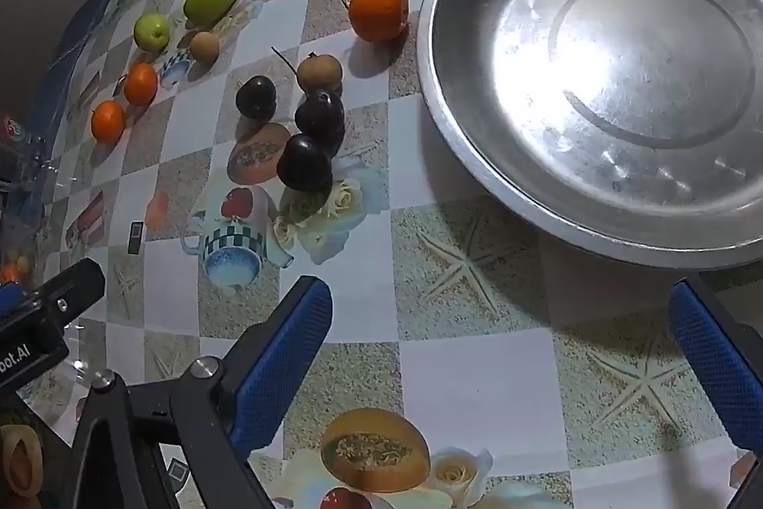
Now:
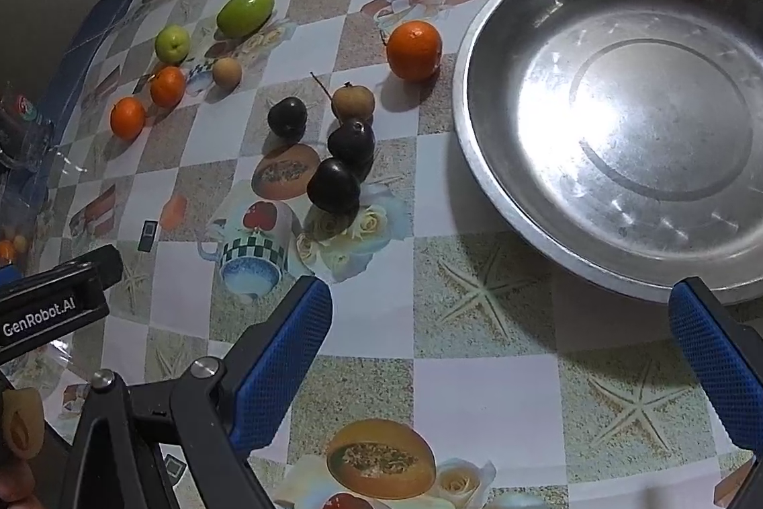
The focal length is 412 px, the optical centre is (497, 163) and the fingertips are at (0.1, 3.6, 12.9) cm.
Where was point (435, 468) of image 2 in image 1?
[429, 458]
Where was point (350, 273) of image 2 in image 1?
[328, 254]
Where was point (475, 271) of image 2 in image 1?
[457, 242]
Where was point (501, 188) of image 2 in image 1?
[475, 150]
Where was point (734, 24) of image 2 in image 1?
out of view
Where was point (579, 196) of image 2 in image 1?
[565, 150]
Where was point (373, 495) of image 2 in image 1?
[368, 489]
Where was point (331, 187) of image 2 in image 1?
[301, 165]
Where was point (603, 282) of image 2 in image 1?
[596, 248]
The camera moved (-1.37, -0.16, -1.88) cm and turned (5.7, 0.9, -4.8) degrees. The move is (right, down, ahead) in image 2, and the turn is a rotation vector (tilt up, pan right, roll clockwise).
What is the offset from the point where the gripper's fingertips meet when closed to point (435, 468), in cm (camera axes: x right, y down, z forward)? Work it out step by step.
Match in image 1: (429, 458)
Lens distortion: too large to triangulate
Depth ≈ 14.5 cm
Right of the camera ≈ -2.7 cm
Down from the camera ≈ 13.5 cm
Offset = (right, down, depth) − fingertips = (-2.7, 13.5, 14.5) − (0.1, 3.6, 12.9) = (-2.8, 9.9, 1.6) cm
Between the fingers? no
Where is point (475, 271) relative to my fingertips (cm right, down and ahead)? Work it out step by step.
Match in image 1: (457, 242)
Lens distortion: small
Without the rotation = (457, 242) rotated by (-5.7, -0.9, 4.8) degrees = (441, 282)
Disparity in x = 441 − 475 = -34 px
Pixels from centre = 441 − 497 = -56 px
Depth = (focal length × move right − pixels from centre × move ahead) ÷ disparity = (412 × (-1.37) − (-56) × (-1.88)) ÷ (-34) = (-564.44 − 105.28) ÷ (-34) = -669.72 ÷ (-34) = 19.7 cm
Right of the camera = (x − centre x) × depth ÷ focal length = (475 − 497) × 19.7 ÷ 412 = -1.1 cm
Down from the camera = (y − centre y) × depth ÷ focal length = (271 − 163) × 19.7 ÷ 412 = 5.2 cm
Offset = (right, down, depth) − fingertips = (-1.1, 5.2, 19.7) − (0.1, 3.6, 12.9) = (-1.2, 1.6, 6.8) cm
Between the fingers? no
